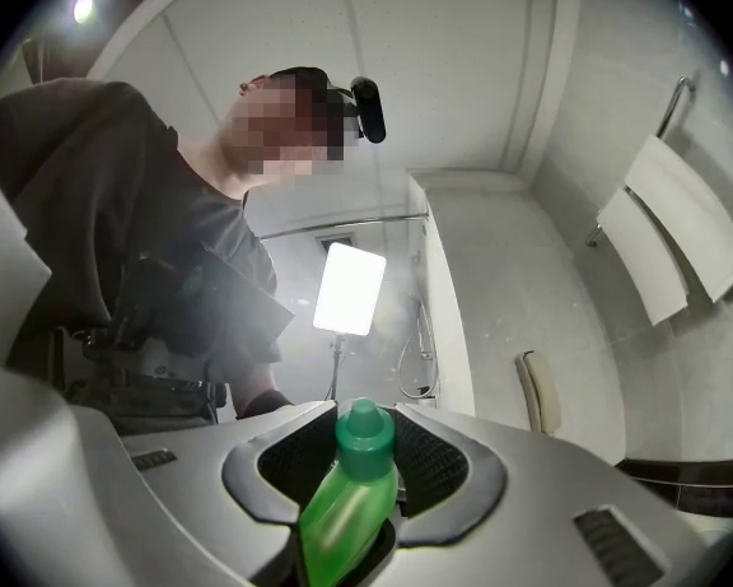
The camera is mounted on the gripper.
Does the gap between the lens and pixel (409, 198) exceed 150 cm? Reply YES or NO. NO
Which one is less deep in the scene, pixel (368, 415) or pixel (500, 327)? pixel (368, 415)
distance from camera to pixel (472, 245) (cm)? 64.1
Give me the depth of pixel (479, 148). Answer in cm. 68.8
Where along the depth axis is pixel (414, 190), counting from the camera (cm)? 88.1
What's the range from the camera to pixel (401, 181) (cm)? 87.6
